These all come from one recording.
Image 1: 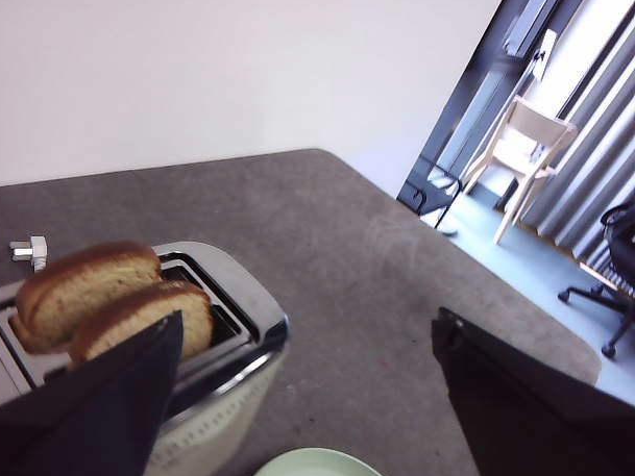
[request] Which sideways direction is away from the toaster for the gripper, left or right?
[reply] Right.
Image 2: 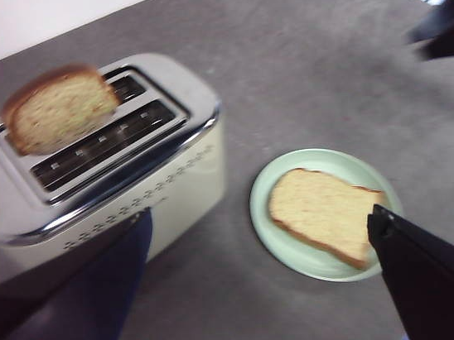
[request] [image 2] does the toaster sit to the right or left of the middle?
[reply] Left.
